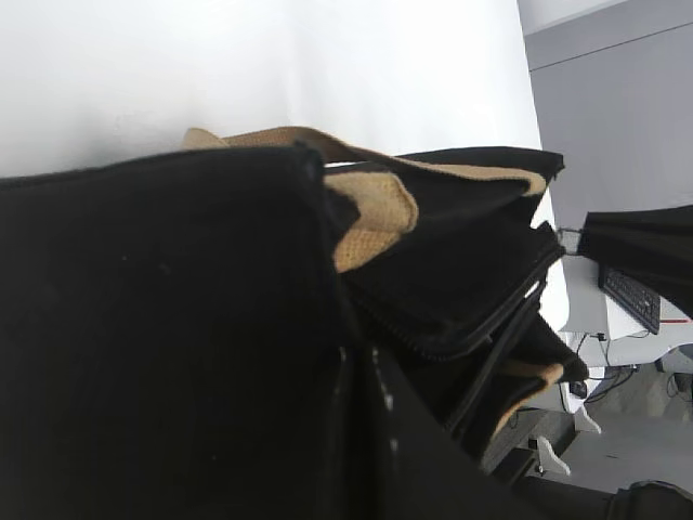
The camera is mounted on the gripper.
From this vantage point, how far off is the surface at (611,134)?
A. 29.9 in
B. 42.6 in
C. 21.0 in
A
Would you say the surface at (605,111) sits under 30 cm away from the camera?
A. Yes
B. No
B
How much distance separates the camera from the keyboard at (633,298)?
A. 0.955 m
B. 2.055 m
A
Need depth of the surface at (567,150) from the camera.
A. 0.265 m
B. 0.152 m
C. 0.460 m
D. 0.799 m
D
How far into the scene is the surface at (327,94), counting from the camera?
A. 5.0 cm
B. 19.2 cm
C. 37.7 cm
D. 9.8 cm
C
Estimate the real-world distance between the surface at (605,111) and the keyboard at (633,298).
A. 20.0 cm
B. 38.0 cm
B
